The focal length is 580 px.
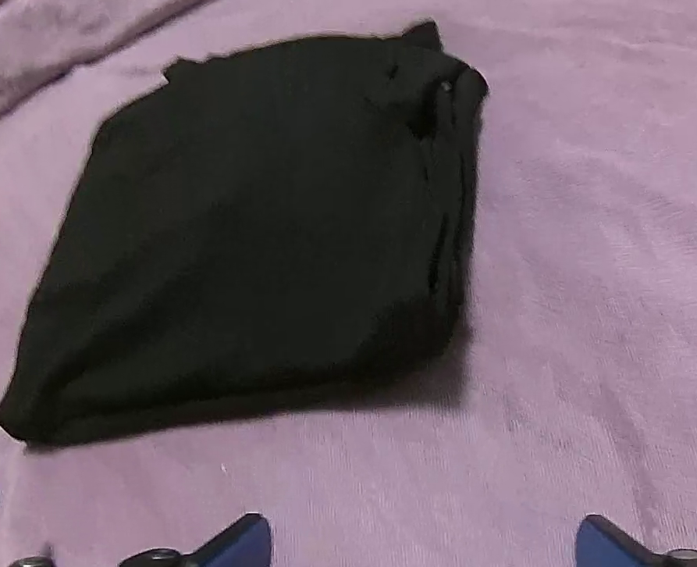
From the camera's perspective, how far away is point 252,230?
26.3cm

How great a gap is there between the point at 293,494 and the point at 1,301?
0.288 m

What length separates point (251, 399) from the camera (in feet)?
0.713

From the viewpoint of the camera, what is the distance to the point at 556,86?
27.4cm

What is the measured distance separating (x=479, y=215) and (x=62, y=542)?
0.225 meters

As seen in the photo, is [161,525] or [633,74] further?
[633,74]

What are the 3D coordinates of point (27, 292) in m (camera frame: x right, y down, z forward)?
(-0.214, -0.003, 0.345)

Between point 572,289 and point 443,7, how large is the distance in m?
0.264

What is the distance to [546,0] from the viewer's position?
0.337m

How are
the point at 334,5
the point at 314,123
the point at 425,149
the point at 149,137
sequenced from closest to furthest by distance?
the point at 425,149
the point at 314,123
the point at 149,137
the point at 334,5

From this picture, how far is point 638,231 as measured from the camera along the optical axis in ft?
0.660

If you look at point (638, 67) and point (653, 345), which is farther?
point (638, 67)

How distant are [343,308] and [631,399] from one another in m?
0.108

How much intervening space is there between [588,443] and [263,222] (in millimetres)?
170

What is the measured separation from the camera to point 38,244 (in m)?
0.376

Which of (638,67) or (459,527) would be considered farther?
(638,67)

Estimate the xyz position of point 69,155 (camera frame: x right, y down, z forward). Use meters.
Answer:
(-0.239, -0.117, 0.450)

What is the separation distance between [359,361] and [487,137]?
132 mm

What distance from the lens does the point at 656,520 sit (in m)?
0.139

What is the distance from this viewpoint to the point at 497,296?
20.7cm

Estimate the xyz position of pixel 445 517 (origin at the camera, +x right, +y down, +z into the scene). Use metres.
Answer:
(0.029, 0.070, 0.164)

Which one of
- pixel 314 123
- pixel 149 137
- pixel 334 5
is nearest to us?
pixel 314 123

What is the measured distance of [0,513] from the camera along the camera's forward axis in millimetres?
235
